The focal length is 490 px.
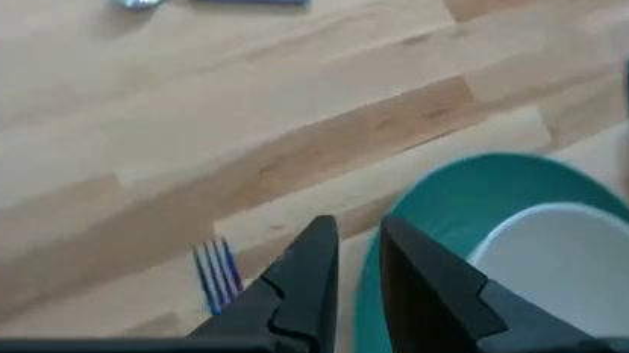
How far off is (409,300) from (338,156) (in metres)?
0.295

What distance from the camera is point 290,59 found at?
38.9cm

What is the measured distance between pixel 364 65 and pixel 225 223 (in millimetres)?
167

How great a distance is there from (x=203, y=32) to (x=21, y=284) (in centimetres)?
22.0

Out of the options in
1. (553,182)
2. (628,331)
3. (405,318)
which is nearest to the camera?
(405,318)

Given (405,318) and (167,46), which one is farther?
(167,46)

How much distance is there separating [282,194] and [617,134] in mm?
297

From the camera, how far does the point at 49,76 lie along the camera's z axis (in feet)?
1.178

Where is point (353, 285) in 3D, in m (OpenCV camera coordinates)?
(0.028, 0.077, 0.353)

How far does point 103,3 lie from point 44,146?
0.120m

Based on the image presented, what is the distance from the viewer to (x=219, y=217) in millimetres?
353

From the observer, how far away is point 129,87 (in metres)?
0.366

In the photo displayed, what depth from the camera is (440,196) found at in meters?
0.356

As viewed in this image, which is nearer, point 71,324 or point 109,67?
point 71,324

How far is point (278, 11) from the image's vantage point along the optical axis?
39.7 cm

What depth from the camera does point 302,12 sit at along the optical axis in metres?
0.400

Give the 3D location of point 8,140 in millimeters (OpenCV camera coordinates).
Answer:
(-215, -26, 344)

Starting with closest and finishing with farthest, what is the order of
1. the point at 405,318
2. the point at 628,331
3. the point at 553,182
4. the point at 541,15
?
the point at 405,318 < the point at 628,331 < the point at 553,182 < the point at 541,15

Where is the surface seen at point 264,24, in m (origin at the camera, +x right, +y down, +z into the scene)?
(-0.040, -0.123, 0.393)

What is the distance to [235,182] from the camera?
0.360 meters

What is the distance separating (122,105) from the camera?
362mm

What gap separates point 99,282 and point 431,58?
12.00 inches

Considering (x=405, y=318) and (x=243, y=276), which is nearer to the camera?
(x=405, y=318)
